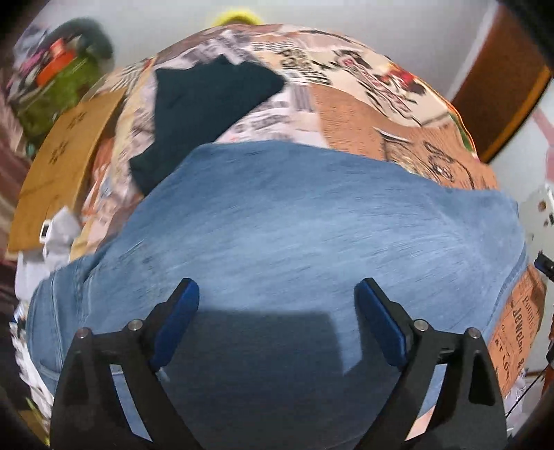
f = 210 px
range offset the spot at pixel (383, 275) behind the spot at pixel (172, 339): 0.05 metres.
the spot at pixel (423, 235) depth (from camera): 0.14 metres.
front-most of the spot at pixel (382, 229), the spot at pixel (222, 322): The spot at pixel (222, 322).
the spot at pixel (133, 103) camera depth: 0.34 metres.
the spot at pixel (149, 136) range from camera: 0.30 metres.
